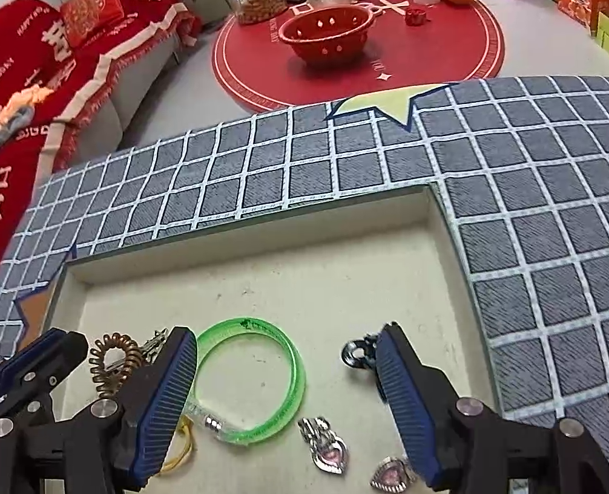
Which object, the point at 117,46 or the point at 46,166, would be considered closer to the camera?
the point at 46,166

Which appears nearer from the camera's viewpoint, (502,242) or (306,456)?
(306,456)

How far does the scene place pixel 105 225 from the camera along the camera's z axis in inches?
13.14

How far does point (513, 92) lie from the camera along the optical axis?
11.49 inches

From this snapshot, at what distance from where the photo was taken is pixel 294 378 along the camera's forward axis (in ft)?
0.63

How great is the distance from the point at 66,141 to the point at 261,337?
3.583 feet

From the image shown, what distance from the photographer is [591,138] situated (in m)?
0.24

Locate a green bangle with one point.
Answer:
[250,379]

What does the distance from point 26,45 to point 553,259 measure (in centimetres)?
218.2

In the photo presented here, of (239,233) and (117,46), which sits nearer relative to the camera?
(239,233)

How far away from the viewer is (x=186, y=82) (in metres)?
1.74

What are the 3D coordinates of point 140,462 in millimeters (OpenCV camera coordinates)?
(-34, 46, 63)

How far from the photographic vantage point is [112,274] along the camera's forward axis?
26.9 cm

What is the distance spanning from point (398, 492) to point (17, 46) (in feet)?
7.10

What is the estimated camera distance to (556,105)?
268mm

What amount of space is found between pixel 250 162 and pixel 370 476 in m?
0.26

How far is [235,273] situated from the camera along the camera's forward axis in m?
0.25

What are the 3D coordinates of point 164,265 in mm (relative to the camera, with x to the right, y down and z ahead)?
(-102, 14, 261)
